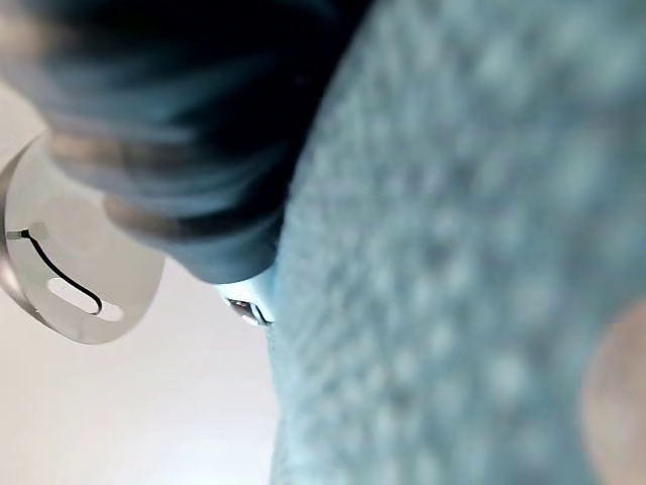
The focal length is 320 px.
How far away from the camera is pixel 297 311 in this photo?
0.08 metres

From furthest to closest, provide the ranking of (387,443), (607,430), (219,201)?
(219,201) → (387,443) → (607,430)

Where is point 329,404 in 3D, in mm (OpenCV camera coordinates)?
(4, 30, 64)

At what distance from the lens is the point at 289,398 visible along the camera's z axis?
71 millimetres

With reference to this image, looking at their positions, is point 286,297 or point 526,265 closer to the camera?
point 526,265

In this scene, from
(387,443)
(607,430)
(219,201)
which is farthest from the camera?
(219,201)

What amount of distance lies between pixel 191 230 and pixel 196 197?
0.067ft

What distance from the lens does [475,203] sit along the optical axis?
0.07 meters

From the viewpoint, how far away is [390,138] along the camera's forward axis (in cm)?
6.4

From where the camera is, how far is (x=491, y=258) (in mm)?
66

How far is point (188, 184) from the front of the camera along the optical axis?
0.252 ft

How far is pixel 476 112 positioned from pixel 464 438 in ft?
0.22

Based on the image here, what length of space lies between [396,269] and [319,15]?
5.6cm

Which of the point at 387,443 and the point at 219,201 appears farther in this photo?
the point at 219,201

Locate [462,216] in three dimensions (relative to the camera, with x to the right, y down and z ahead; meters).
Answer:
(0.034, -0.009, 0.071)

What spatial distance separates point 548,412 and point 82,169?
0.11 metres

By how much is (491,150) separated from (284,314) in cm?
6.2

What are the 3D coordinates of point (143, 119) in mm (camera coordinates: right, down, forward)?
(-31, -26, 61)

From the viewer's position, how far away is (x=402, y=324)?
0.256 ft

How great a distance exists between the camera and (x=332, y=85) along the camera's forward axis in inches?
2.44

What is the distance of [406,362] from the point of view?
70 mm

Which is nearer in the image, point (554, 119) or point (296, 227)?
point (554, 119)

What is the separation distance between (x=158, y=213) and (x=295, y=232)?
43mm
